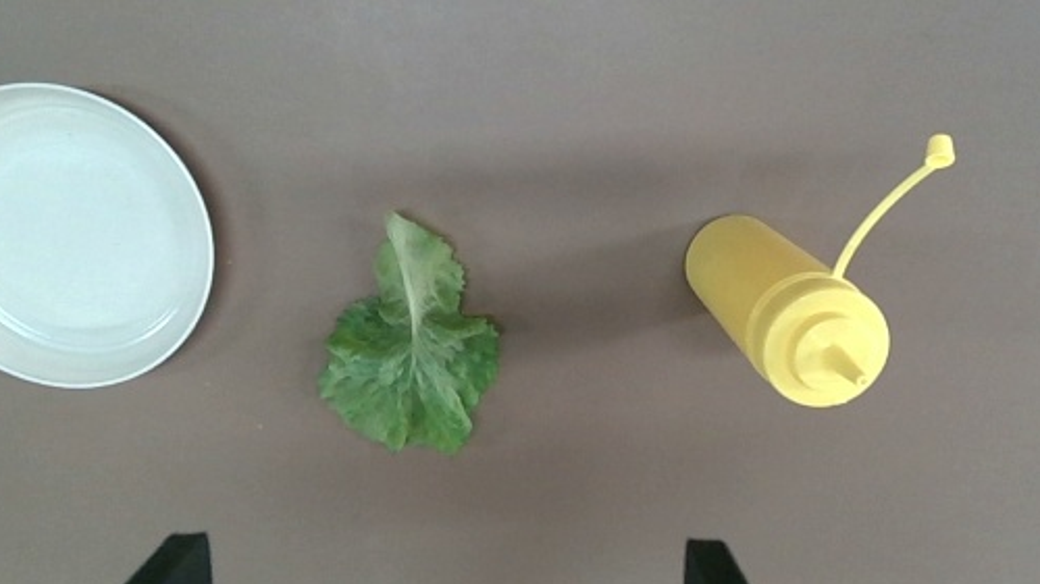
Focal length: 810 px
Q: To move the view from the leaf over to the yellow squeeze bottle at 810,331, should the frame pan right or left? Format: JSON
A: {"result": "right"}
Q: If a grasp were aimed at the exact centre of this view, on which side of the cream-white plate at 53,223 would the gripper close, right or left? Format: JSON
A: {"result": "right"}
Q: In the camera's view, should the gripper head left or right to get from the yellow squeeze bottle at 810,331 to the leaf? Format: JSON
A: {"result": "left"}
